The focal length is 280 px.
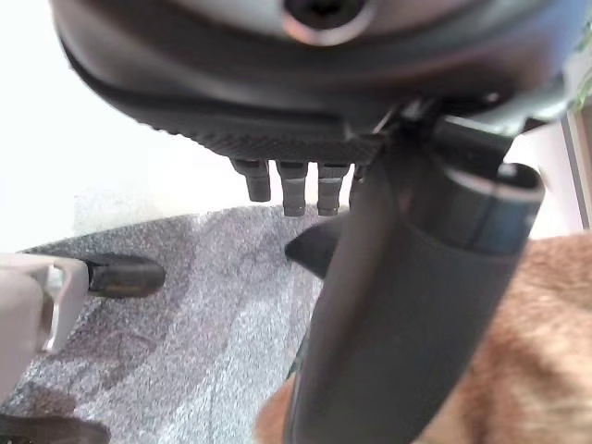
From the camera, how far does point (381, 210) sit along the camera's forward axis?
0.239ft

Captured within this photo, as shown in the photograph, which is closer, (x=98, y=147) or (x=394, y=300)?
(x=394, y=300)

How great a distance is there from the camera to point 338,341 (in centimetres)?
8.7

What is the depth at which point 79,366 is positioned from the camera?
0.455m

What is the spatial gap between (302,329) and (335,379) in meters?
0.615

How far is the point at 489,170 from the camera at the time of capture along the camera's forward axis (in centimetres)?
6.1

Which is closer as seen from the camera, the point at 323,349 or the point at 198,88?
the point at 198,88

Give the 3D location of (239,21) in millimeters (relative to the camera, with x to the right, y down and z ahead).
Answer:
(-11, -34, 45)

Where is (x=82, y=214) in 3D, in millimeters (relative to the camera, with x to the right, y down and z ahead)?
(-374, -34, 465)

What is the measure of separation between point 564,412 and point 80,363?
60.4 centimetres

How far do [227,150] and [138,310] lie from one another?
1.750 ft

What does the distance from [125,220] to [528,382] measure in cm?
57.6

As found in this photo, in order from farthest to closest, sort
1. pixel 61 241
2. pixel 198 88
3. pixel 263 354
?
pixel 263 354, pixel 61 241, pixel 198 88

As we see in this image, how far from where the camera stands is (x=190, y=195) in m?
0.561

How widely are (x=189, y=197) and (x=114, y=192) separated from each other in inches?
4.79

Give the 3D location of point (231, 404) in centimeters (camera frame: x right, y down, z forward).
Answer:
(-16.3, 35.1, 58.6)

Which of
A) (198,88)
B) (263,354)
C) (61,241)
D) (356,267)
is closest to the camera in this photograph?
(198,88)

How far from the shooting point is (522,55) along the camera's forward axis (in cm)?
4.7

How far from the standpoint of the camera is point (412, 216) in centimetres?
6.6

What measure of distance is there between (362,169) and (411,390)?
0.093 meters

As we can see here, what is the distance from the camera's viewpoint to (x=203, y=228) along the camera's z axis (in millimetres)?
575

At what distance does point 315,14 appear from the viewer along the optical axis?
44mm
